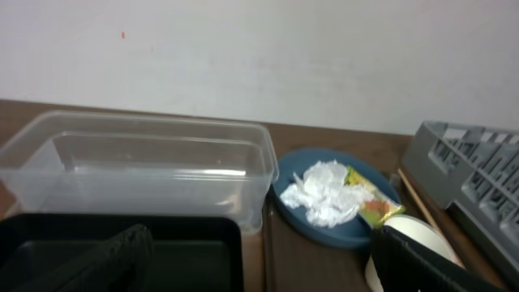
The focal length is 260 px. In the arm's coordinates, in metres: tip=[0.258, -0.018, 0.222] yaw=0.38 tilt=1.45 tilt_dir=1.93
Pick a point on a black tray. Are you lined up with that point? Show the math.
Black tray: at (44, 238)
Spot straight below the gripper: below the picture
Error right in the picture ≈ -0.228 m
Error up in the picture ≈ 0.140 m
Picture right, in the arm's axes = (cos(yaw), sin(yaw)) = (cos(0.38), sin(0.38)) = (0.929, 0.371)
Picture up, in the arm's axes = (-sin(yaw), cos(yaw)) = (-0.371, 0.929)
Move = error right · picture right + error up · picture up = -0.228 · (0.929, 0.371) + 0.140 · (-0.371, 0.929) = (-0.264, 0.045) m
Target = tip + move = (0.258, -0.018) + (-0.264, 0.045) = (-0.006, 0.027) m
Length of the move = √((-0.264)² + 0.045²) = 0.268 m
Lined up (within 0.02 m)? 0.268 ≥ 0.02, so no
